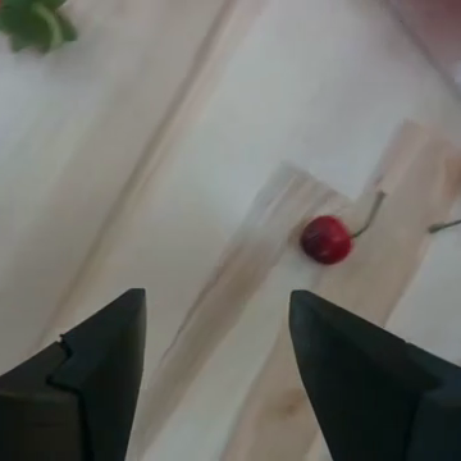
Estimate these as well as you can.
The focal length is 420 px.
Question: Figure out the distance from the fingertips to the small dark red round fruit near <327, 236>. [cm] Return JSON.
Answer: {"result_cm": 9.5}

